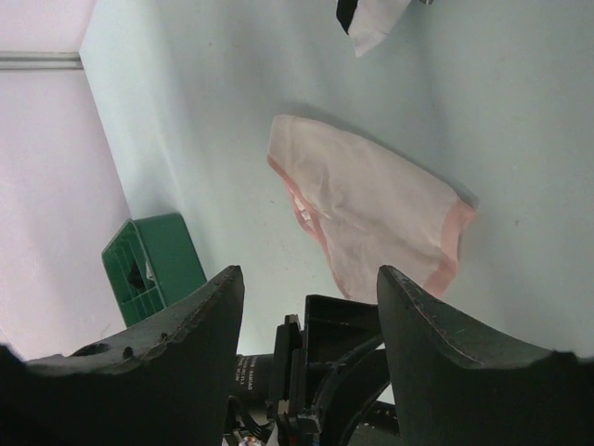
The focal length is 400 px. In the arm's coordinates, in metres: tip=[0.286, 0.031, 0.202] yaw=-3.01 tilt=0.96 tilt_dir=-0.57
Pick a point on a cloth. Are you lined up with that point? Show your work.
Cloth: pixel (376, 19)
Spot straight below the gripper: (518, 190)
Gap right in the image ~ -0.104 m
Gap up in the image ~ 0.113 m
Image right, in the arm's axes = (cos(yaw), sin(yaw)) = (cos(-3.01), sin(-3.01)) = (-0.991, -0.131)
Image up, in the arm's axes = (-sin(yaw), cos(yaw)) = (0.131, -0.991)
Move = gap right * image right + gap up * image up = -0.104 * (-0.991, -0.131) + 0.113 * (0.131, -0.991) = (0.118, -0.098) m
Target = tip + move = (0.286, 0.031) + (0.118, -0.098) = (0.404, -0.067) m
Distance to move = sqrt(0.118**2 + (-0.098)**2) = 0.153 m
Lined up (within 0.02 m)? 0.153 >= 0.02, so no
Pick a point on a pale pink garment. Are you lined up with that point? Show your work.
Pale pink garment: pixel (383, 216)
Spot straight below the gripper: (518, 190)
Gap right in the image ~ -0.112 m
Gap up in the image ~ -0.045 m
Image right, in the arm's axes = (cos(yaw), sin(yaw)) = (cos(-3.01), sin(-3.01)) = (-0.991, -0.131)
Image up, in the arm's axes = (-sin(yaw), cos(yaw)) = (0.131, -0.991)
Move = gap right * image right + gap up * image up = -0.112 * (-0.991, -0.131) + (-0.045) * (0.131, -0.991) = (0.105, 0.059) m
Target = tip + move = (0.286, 0.031) + (0.105, 0.059) = (0.391, 0.090) m
Distance to move = sqrt(0.105**2 + 0.059**2) = 0.120 m
Lined up (within 0.02 m)? 0.120 >= 0.02, so no
